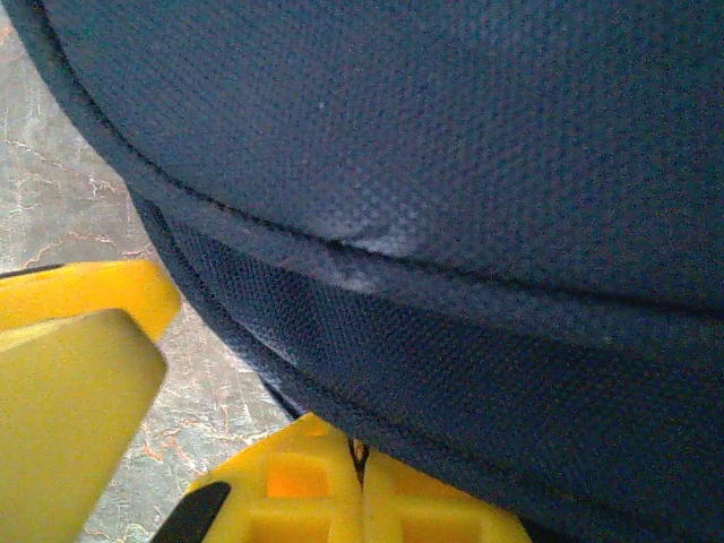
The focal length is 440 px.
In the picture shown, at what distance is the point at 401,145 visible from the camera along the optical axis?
6.1cm

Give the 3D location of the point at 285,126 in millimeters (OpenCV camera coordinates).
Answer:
(-12, -21, 66)

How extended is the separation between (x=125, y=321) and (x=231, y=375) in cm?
12.7

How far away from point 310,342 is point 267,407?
0.400ft

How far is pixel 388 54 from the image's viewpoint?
0.201ft

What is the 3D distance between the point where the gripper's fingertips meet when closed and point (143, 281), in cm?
7.2

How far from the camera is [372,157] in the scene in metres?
0.062

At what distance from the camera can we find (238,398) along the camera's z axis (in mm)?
188

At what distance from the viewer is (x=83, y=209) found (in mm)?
234

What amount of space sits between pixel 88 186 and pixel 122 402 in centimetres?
20.8

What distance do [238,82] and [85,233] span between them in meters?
0.211

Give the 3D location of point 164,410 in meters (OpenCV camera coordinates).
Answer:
(-0.097, 0.069, 0.212)

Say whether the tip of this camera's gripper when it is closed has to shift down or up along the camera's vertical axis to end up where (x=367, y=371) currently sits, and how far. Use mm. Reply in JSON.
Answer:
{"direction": "up", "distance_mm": 19}

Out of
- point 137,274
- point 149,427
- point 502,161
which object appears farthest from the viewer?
point 149,427

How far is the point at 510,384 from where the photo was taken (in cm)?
6.1

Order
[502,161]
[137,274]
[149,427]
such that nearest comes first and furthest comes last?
[502,161]
[137,274]
[149,427]

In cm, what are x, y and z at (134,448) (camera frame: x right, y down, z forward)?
(-11.9, 9.3, 22.5)

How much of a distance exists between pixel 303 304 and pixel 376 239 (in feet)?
0.063

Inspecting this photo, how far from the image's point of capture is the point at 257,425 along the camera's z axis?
7.24 inches

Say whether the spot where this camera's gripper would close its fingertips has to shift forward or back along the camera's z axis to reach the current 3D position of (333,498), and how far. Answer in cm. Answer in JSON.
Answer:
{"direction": "back", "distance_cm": 3.3}

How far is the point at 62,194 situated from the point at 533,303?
26.9 cm

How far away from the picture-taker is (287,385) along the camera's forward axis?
74mm

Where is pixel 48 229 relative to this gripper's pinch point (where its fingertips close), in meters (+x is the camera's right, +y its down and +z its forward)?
(-0.183, -0.057, 0.158)

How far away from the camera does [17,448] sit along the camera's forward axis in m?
0.054

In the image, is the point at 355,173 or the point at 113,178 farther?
the point at 113,178

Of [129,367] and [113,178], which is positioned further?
[113,178]

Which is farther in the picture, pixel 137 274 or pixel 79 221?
pixel 79 221
